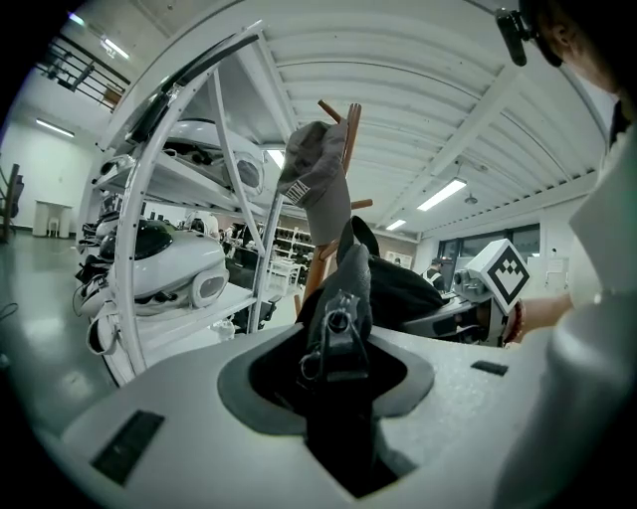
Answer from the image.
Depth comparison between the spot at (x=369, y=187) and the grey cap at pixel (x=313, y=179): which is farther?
the spot at (x=369, y=187)
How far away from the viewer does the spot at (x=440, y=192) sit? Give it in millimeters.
1727 mm
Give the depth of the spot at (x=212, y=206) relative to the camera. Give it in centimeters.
75.3 cm
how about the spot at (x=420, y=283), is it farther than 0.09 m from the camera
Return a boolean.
true
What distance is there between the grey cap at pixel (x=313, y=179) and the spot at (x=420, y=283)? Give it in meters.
0.221 m
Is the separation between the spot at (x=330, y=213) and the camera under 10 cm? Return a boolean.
false
